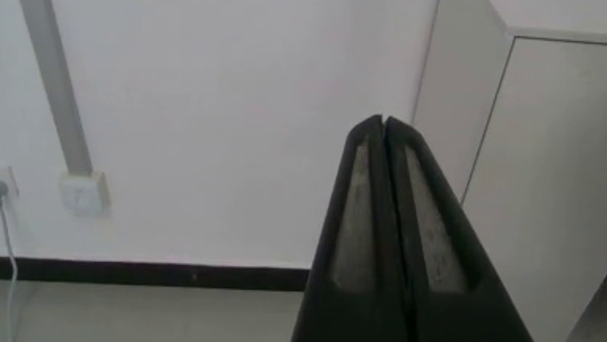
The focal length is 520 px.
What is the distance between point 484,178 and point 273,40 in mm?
370

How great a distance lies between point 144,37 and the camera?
2.453ft

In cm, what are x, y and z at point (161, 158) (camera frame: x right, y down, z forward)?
(-23.7, -2.2, 88.4)

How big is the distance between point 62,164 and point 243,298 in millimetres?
427

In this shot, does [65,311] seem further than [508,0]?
Yes

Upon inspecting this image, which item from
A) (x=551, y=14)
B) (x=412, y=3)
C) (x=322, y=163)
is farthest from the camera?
(x=322, y=163)

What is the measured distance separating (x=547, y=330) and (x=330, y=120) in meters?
0.467

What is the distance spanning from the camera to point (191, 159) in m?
0.886

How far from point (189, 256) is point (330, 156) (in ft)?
1.211

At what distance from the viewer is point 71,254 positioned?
103.9 centimetres

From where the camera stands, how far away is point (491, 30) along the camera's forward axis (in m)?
0.484

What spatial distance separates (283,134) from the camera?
0.849 metres

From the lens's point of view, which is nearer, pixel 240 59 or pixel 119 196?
pixel 240 59

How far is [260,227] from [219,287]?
186 mm

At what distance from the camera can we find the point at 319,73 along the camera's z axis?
77.6 centimetres

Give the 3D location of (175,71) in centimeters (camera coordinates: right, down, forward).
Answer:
(-18.9, -14.8, 78.1)

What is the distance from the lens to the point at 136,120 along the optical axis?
83.7 cm

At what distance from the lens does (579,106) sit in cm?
48.7

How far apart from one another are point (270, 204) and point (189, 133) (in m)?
0.198

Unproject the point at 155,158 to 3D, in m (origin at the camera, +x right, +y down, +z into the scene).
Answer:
(-0.247, -0.022, 0.885)

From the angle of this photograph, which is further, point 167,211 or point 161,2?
point 167,211

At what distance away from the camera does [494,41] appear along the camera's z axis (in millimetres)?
474

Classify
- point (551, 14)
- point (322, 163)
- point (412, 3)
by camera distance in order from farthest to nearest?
point (322, 163), point (412, 3), point (551, 14)
